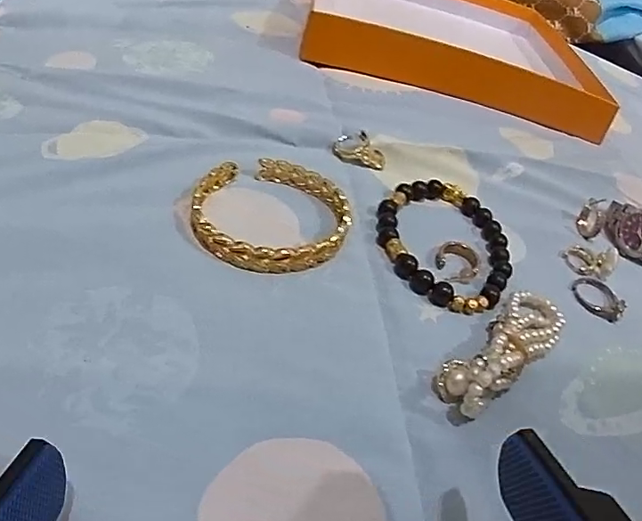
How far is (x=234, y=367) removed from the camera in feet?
0.505

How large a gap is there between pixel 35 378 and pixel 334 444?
85 mm

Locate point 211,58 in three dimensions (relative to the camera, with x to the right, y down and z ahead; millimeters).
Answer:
(-61, -117, 295)

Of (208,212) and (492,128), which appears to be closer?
(208,212)

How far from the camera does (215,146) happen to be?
23.1cm

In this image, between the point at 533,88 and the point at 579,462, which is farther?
the point at 533,88

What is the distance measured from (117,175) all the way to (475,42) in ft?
1.107

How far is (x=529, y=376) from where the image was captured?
17.4 cm

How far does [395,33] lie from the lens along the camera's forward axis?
293 millimetres

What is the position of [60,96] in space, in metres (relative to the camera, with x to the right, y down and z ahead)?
(-0.128, -0.083, 0.241)

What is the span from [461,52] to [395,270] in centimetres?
17.3

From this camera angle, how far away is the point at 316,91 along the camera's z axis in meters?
0.286

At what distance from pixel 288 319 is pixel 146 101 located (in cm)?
14.4

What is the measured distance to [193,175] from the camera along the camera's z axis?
0.214 m

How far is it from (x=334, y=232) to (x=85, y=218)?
91 mm

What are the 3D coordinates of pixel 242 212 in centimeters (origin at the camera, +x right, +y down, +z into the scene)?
(-2.9, -1.8, 20.3)

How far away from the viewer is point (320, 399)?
0.500 feet

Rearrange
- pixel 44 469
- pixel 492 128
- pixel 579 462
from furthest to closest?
pixel 492 128
pixel 579 462
pixel 44 469

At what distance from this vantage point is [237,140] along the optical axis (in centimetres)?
23.7

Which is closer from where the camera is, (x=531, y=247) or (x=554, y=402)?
(x=554, y=402)

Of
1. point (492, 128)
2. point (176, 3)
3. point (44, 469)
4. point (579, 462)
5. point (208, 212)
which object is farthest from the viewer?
point (176, 3)

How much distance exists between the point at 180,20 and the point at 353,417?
0.291 m

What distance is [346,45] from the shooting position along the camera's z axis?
302mm
